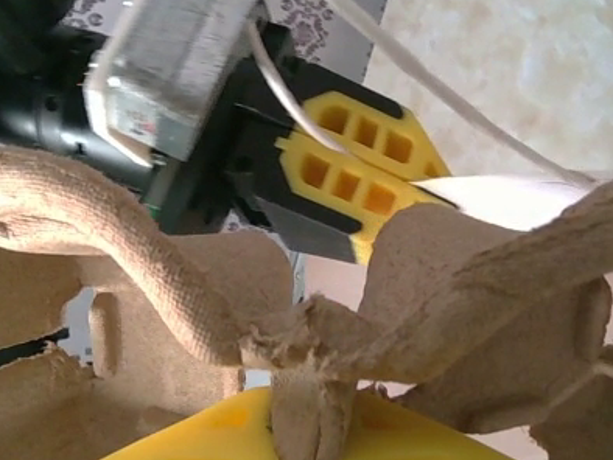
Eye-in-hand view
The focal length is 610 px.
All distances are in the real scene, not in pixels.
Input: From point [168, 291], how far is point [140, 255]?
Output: 0.2in
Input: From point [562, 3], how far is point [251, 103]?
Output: 14.9in
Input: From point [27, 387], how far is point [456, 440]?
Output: 3.3in
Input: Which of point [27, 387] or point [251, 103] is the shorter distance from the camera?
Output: Point [27, 387]
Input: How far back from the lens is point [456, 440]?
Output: 3.0in
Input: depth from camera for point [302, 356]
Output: 2.7in
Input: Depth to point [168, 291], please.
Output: 2.8in
